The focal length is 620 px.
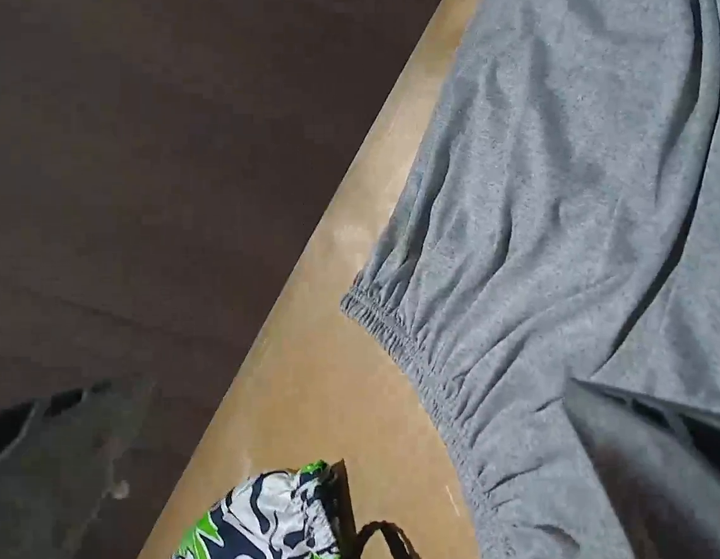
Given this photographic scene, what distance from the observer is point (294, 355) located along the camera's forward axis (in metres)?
0.53

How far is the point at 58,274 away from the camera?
111.9cm

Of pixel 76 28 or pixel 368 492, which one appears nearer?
pixel 368 492

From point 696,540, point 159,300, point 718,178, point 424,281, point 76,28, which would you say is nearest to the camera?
point 696,540

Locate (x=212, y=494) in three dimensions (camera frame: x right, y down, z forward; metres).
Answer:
(-0.143, 0.211, 0.605)

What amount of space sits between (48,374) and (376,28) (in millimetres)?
939

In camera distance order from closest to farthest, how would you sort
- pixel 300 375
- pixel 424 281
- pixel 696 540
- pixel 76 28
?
pixel 696 540, pixel 424 281, pixel 300 375, pixel 76 28

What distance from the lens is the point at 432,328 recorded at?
0.35 meters

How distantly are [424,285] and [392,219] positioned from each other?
7.0 cm

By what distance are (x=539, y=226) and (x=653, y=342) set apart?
3.38 inches

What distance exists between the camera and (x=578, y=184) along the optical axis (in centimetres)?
28.5

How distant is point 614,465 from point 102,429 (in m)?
0.08

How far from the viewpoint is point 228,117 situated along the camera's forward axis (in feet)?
3.34

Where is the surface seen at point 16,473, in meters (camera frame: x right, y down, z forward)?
(-0.041, 0.024, 0.072)

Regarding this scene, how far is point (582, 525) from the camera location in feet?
0.76

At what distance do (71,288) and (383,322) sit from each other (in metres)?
0.94

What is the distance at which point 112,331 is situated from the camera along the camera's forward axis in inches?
47.77

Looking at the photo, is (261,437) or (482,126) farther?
(261,437)

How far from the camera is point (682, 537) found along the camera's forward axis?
0.08m

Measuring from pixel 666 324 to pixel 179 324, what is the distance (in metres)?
1.12

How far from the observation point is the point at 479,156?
0.36 metres

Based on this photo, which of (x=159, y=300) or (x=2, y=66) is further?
(x=159, y=300)

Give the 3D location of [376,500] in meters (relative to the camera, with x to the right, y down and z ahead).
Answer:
(0.010, 0.133, 0.375)
